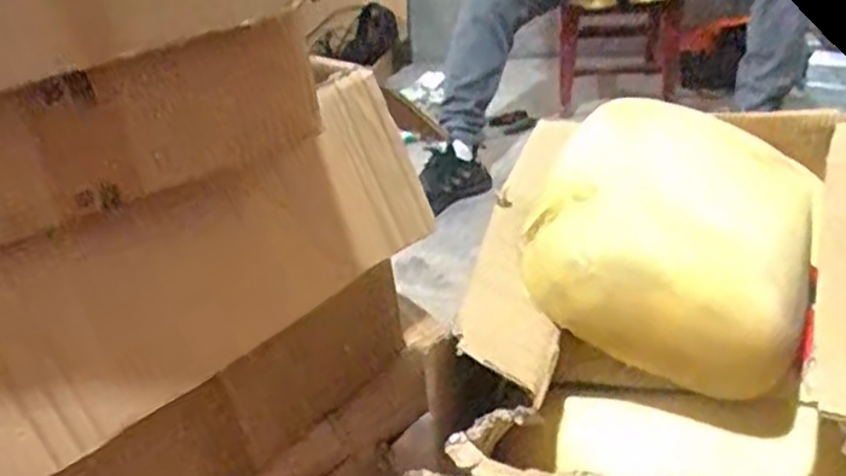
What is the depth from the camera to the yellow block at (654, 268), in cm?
74.2
